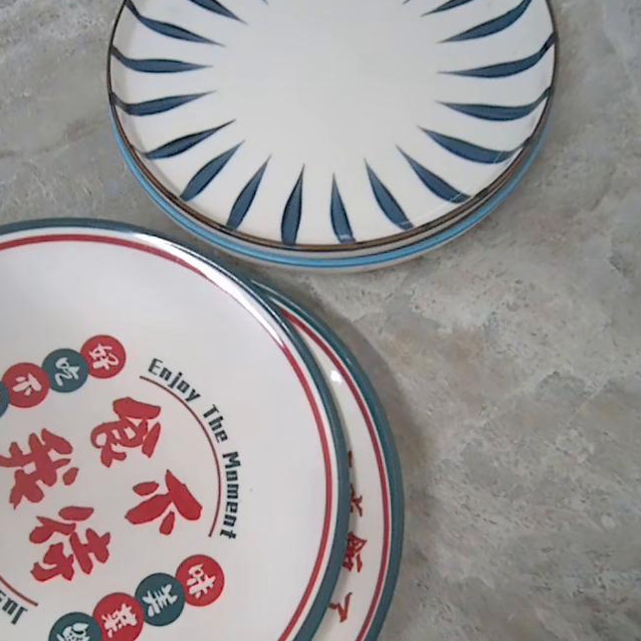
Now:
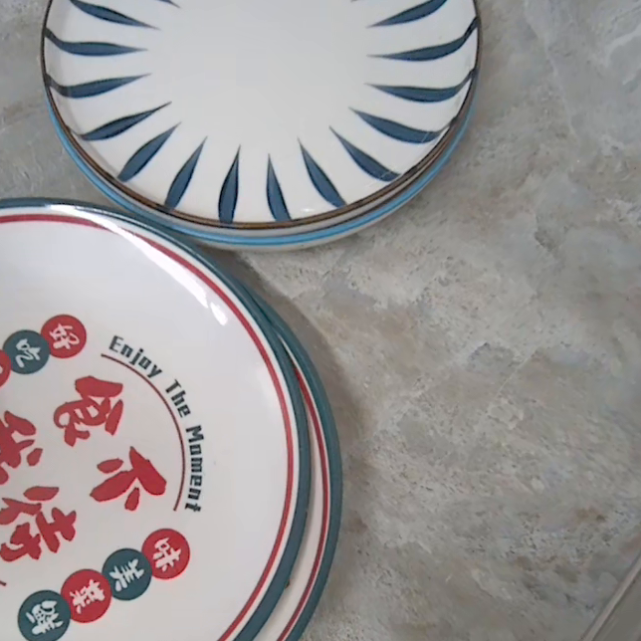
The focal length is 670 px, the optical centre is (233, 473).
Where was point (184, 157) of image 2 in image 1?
[247, 176]
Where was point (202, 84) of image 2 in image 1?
[266, 101]
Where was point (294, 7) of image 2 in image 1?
[361, 23]
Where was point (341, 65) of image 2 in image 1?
[410, 82]
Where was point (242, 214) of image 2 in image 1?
[305, 235]
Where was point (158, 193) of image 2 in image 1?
[220, 213]
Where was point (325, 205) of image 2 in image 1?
[392, 227]
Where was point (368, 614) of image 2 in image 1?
out of view
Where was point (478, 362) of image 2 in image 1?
[547, 391]
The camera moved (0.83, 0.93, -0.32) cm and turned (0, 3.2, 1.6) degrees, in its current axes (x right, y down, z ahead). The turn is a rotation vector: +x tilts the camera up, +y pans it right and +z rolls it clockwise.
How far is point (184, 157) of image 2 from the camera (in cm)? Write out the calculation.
In image 1: (247, 176)
Lens distortion: small, but non-square pixels can throw off triangulation
Depth by eye ≈ 30.4 cm
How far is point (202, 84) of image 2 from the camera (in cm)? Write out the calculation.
In image 1: (266, 101)
Lens distortion: small, but non-square pixels can throw off triangulation
Depth by eye ≈ 31.7 cm
